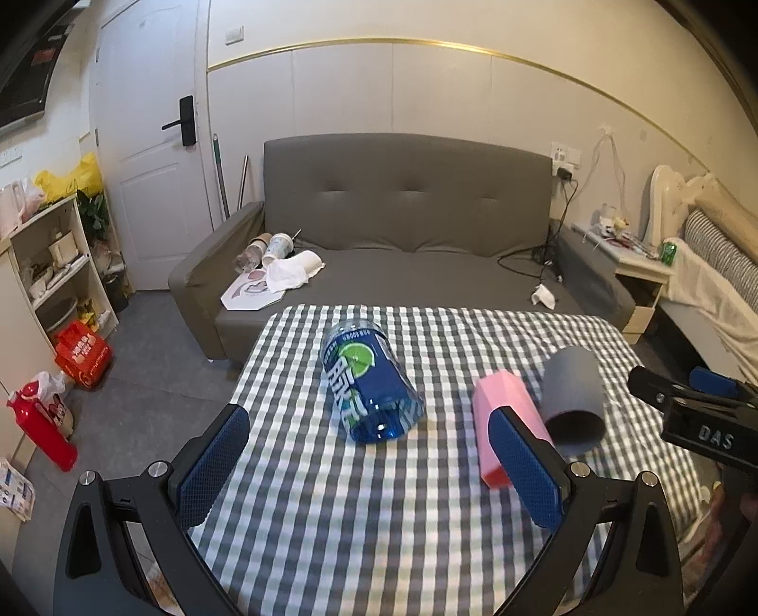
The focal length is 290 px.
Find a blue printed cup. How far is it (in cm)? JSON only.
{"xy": [370, 386], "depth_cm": 22.8}
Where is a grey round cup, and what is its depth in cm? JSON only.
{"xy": [571, 398], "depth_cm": 20.6}
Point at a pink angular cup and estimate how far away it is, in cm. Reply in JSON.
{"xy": [502, 392], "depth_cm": 23.2}
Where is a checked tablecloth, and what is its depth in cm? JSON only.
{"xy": [379, 512], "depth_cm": 19.8}
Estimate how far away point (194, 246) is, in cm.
131.6
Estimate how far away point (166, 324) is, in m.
1.247
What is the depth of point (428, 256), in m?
1.041
